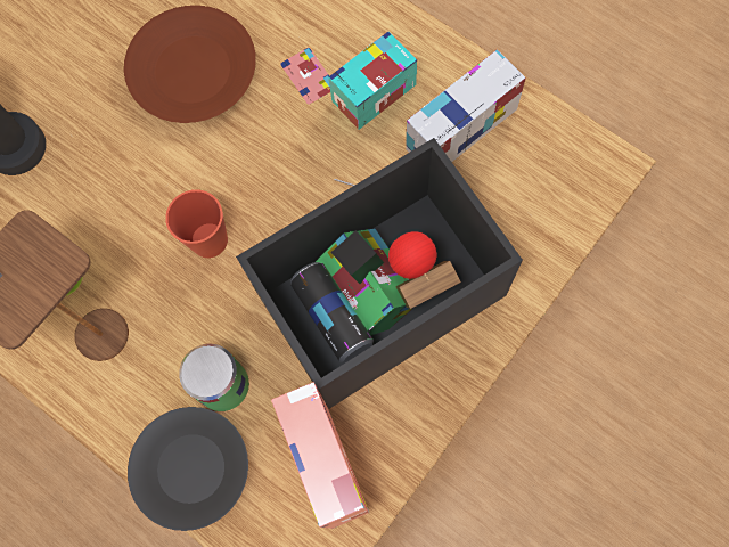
Looking through the camera, the surface at x=64, y=71 is about 1.38 m away.
The camera is separated from the surface at x=377, y=59 by 1.28 m.
The box @ x=373, y=80 has a depth from the camera of 1.27 m.
The distance from the box @ x=373, y=80 to the plate @ x=189, y=64 is 0.31 m.
The camera sees the plate @ x=189, y=64 at a depth of 1.37 m.
Comparing the surface at x=434, y=3 and the surface at x=76, y=386, the smaller distance from the camera belongs to the surface at x=76, y=386.
